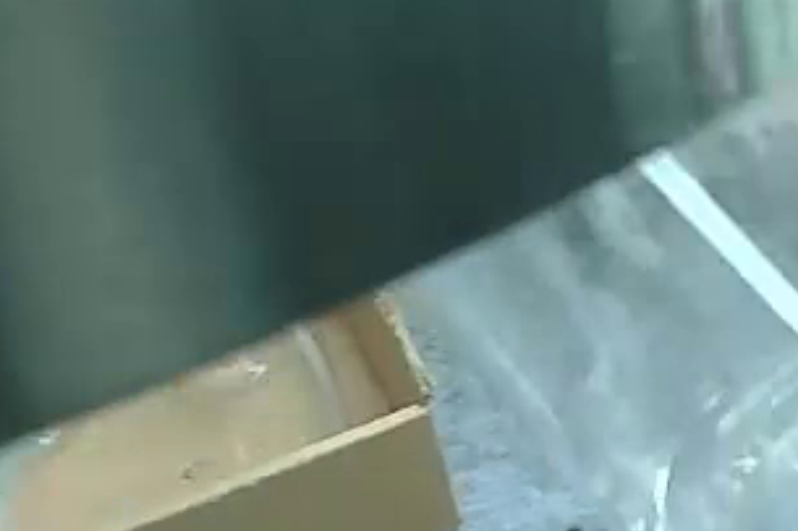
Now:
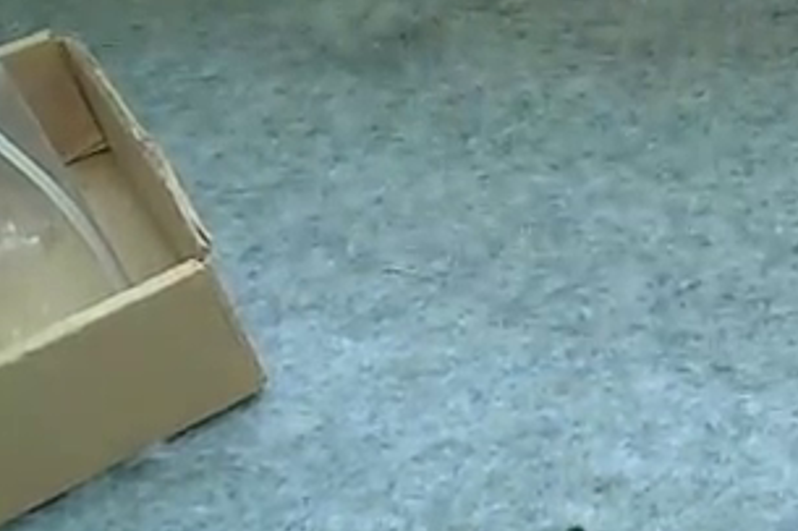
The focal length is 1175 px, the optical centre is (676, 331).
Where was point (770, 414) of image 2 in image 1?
out of view
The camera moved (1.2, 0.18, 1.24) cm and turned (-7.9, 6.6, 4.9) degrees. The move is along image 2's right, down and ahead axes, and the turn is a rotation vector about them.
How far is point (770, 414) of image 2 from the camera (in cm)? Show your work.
Same point in image 1: out of view, so can't triangulate
Estimated depth ≈ 26.5 cm
